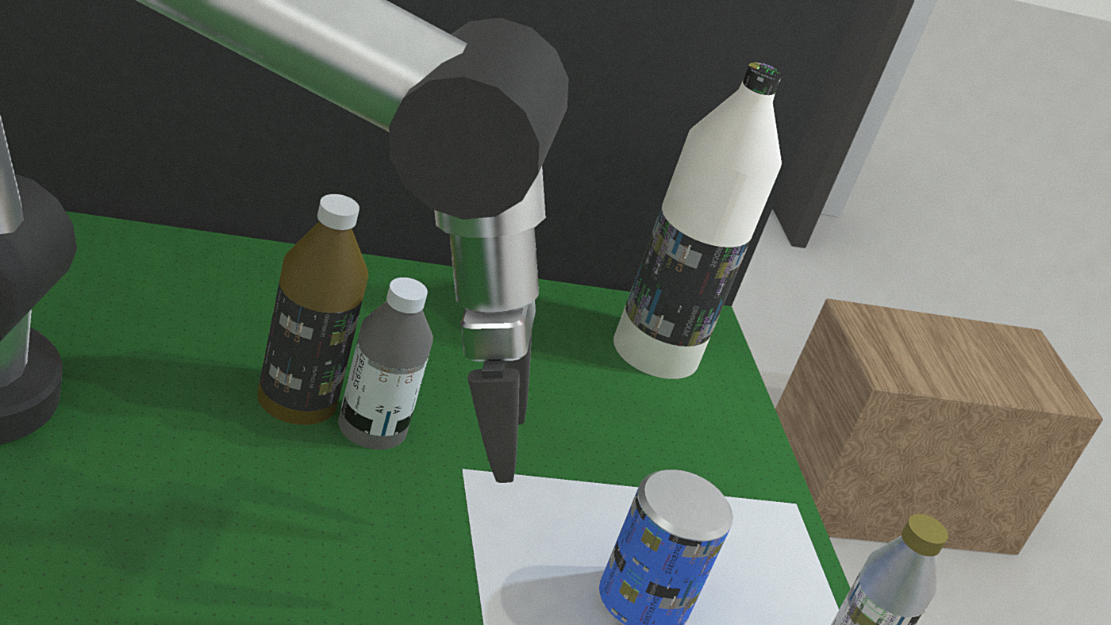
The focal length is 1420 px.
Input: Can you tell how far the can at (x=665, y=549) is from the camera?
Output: 3.4ft
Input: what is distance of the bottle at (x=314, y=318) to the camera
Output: 3.6ft
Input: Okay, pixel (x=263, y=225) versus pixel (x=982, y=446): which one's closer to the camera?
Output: pixel (x=263, y=225)
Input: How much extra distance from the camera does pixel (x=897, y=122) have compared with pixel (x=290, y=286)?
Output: 11.1ft
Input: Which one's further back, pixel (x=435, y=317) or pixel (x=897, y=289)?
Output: pixel (x=897, y=289)
